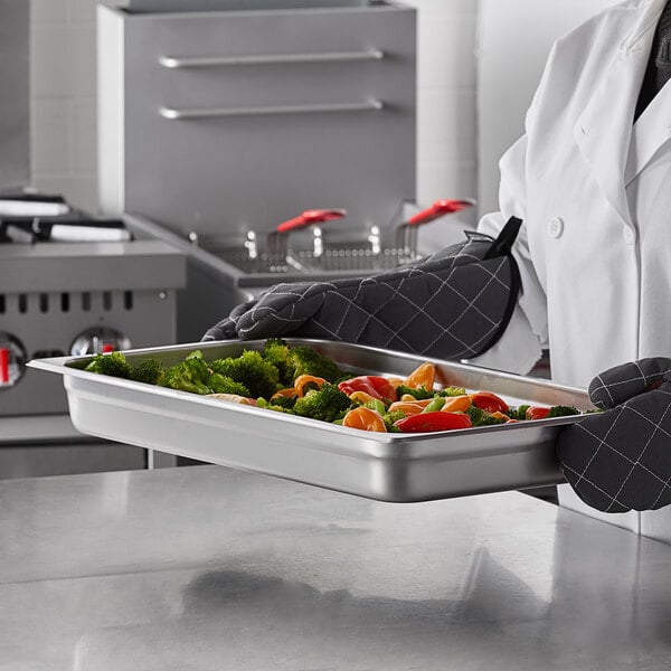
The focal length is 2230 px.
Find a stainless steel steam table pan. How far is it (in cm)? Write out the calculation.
Pixel: (315, 437)
Edge pixels: (34, 366), (553, 451)
Size in the image = sqrt((553 - 34)^2 + (451 - 366)^2) = 526 px
True size: about 53.4 cm
Depth = focal length * true size / size in the image = 2230 * 53.4 / 526 = 226.4 cm
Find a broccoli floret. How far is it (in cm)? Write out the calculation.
Pixel: (251, 372)
Edge pixels: (213, 361), (280, 385)
Size in the image = sqrt((280 - 213)^2 + (385 - 361)^2) = 71 px
True size: about 8.2 cm
Depth = focal length * true size / size in the image = 2230 * 8.2 / 71 = 257.5 cm
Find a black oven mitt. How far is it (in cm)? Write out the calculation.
Pixel: (398, 304)
Edge pixels: (206, 333), (519, 286)
Size in the image = sqrt((519 - 206)^2 + (333 - 286)^2) = 317 px
True size: about 40.0 cm
Depth = focal length * true size / size in the image = 2230 * 40.0 / 317 = 281.4 cm
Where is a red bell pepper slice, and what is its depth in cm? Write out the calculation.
Pixel: (433, 422)
Edge pixels: (394, 424), (470, 419)
Size in the image = sqrt((470 - 394)^2 + (424 - 419)^2) = 76 px
True size: about 7.6 cm
Depth = focal length * true size / size in the image = 2230 * 7.6 / 76 = 223.0 cm
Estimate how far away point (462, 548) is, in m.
2.582
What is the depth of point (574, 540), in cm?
260.9
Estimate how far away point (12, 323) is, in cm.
379.2
